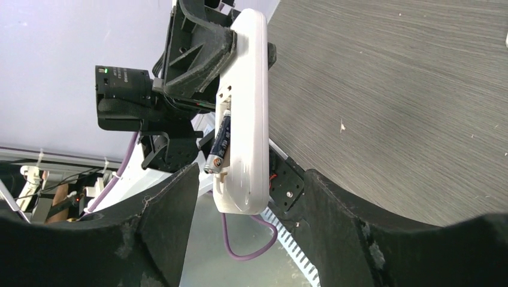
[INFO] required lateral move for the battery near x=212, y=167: left
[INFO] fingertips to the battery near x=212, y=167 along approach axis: 0.9 cm
